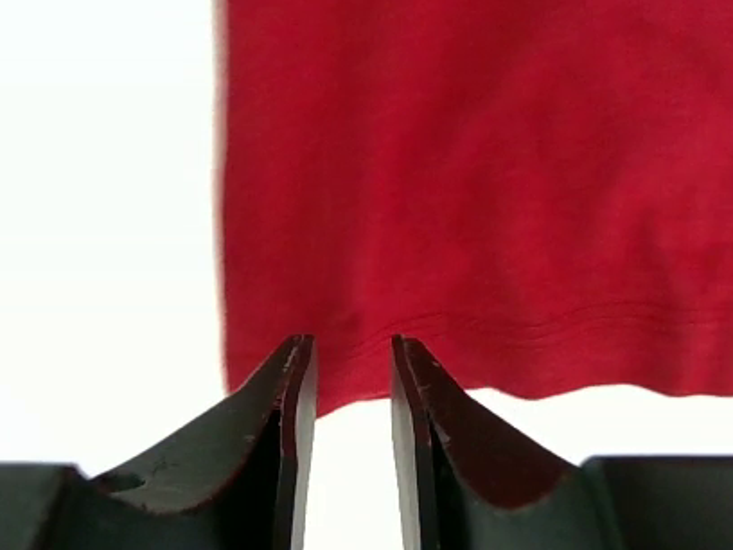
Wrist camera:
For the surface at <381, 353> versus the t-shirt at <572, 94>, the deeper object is the surface at <381, 353>.
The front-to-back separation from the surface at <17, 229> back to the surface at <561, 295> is 37mm.
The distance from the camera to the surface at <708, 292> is 193mm.
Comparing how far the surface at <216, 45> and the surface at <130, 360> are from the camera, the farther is the surface at <130, 360>.
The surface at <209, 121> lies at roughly 140mm from the camera.
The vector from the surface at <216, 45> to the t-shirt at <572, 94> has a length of 74mm.
